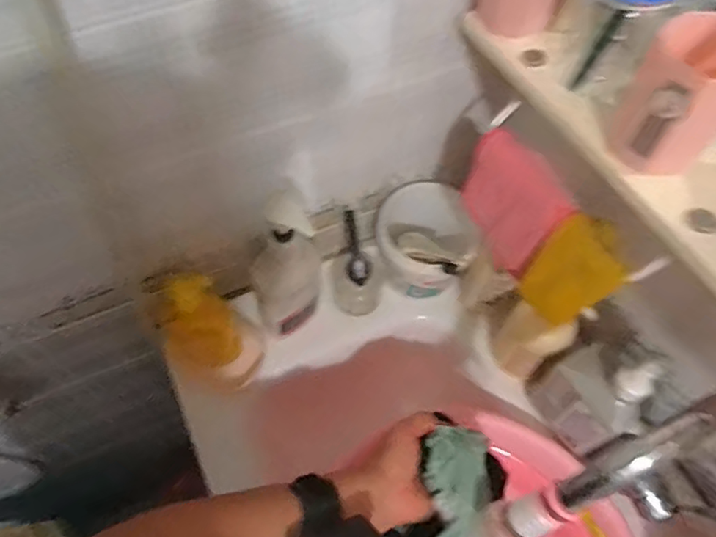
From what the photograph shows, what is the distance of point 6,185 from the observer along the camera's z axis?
0.462 meters

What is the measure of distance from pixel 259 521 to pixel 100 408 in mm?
560

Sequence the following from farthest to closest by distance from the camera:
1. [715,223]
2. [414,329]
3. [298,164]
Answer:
[414,329]
[298,164]
[715,223]

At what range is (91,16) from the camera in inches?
14.93

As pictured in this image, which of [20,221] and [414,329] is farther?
[414,329]

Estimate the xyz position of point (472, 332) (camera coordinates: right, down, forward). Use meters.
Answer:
(0.156, 0.088, 0.760)

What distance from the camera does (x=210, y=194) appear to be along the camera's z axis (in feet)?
1.901

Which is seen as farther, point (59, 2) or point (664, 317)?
point (664, 317)

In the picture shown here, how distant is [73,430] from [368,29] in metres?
0.794

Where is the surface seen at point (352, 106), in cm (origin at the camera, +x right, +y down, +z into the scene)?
(-0.6, -17.1, 57.1)

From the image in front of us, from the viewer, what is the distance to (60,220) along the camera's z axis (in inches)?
20.53

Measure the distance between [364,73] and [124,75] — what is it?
0.228m

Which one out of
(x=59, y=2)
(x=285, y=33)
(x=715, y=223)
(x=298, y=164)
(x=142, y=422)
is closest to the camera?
(x=59, y=2)

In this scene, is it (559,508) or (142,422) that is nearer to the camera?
(559,508)

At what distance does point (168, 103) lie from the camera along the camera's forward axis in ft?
1.547

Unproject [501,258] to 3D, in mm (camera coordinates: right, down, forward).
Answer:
(140, -10, 543)

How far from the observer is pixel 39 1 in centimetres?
35.8

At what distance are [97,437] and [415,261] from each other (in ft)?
2.208

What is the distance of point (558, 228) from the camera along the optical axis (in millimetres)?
485

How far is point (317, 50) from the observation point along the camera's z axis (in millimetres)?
493

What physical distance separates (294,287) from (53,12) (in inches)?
13.98

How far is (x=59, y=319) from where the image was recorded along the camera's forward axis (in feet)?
2.122

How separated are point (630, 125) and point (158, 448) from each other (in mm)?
1008
